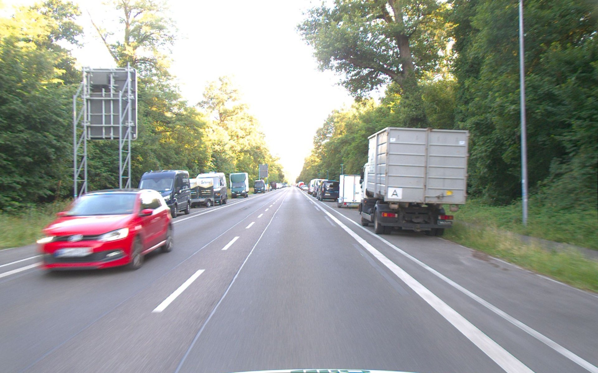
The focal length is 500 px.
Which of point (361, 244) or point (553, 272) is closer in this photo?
point (553, 272)

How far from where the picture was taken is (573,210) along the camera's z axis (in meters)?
17.7

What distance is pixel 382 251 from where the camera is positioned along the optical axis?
475 inches

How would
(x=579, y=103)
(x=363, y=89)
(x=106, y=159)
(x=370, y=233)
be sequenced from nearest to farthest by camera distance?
(x=370, y=233)
(x=579, y=103)
(x=106, y=159)
(x=363, y=89)

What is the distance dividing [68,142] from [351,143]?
4664 centimetres

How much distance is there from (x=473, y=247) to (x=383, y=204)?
12.6ft

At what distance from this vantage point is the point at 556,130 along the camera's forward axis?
20.1 metres

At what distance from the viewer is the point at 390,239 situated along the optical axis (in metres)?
15.0

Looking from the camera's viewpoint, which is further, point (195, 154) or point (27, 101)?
point (195, 154)

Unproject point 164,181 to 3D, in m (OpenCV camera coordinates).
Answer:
(-7.24, -0.11, 26.15)

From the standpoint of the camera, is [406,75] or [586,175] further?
[406,75]

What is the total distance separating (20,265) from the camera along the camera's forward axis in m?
10.6

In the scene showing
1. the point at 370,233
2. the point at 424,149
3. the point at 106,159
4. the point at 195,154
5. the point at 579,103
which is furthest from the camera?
the point at 195,154

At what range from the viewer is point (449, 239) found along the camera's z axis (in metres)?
15.4

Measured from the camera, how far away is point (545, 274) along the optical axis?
949 centimetres

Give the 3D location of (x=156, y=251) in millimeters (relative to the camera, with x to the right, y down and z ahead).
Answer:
(-3064, 1344, 10437)

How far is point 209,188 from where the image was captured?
38979mm

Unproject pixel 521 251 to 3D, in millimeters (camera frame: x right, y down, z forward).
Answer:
(5083, 1528, 11764)

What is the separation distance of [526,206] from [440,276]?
15.0m

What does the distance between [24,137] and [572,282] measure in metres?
22.2

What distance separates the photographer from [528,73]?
2386 centimetres

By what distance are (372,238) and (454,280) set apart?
660 centimetres

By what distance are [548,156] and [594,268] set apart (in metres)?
15.5
